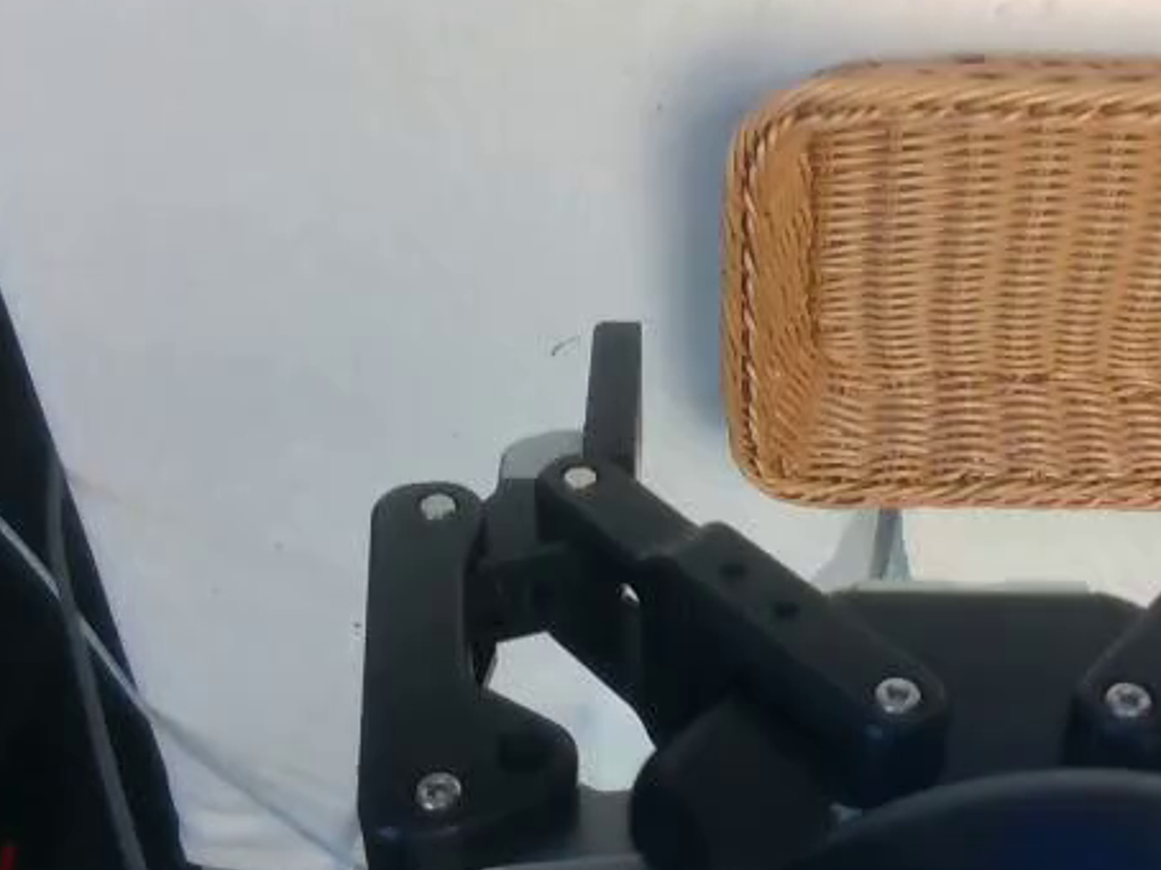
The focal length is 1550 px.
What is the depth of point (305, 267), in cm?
63.7
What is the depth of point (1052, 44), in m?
0.557
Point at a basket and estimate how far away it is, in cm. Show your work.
Pixel: (1106, 272)
Endpoints: (1130, 60), (1130, 507)
Size in pixels = 507 - 60 = 447 px
True size ≈ 18.0 cm
Depth = focal length × true size / size in pixels = 1550 × 18.0 / 447 = 62.4 cm
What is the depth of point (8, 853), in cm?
118.2
